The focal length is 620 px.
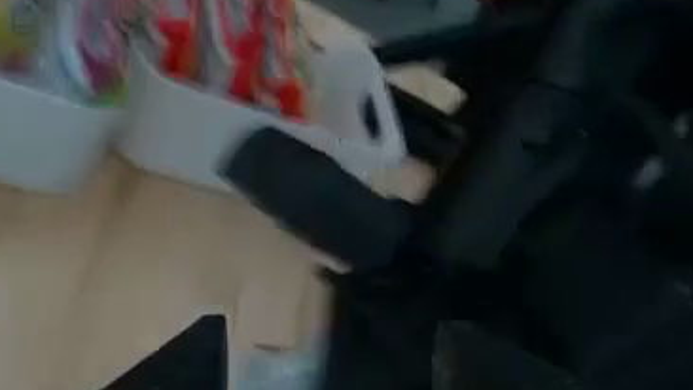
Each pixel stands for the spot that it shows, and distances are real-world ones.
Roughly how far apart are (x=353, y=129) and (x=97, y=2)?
208mm

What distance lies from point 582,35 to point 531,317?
0.286 ft

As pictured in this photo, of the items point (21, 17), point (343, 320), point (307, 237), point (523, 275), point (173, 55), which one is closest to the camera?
point (307, 237)

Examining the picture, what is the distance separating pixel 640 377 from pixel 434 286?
0.058 metres

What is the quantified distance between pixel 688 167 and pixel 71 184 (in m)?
0.306

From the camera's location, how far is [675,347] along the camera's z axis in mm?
155

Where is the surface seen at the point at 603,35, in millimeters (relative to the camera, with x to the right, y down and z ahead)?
(76, -47, 196)

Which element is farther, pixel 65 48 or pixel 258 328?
pixel 258 328

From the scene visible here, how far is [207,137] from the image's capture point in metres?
0.382

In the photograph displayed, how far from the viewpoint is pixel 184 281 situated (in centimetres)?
36.8

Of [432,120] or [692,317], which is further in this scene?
[432,120]

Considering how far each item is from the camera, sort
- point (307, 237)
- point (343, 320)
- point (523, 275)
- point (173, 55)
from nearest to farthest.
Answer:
point (307, 237) → point (523, 275) → point (343, 320) → point (173, 55)

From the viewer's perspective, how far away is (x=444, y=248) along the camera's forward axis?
0.183 meters

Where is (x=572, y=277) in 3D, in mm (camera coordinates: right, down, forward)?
(62, 23, 176)

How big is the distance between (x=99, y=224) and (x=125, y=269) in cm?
3.5

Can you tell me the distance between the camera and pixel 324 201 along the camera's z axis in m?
0.150

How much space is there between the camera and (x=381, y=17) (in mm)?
2997

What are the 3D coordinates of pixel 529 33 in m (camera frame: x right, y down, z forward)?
(0.059, -0.052, 0.211)

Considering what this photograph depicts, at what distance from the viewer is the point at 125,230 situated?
36.9 cm

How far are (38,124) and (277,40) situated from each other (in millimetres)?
157

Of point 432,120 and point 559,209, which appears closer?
point 559,209

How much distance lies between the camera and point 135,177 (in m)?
0.402

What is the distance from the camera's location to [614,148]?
0.621 feet
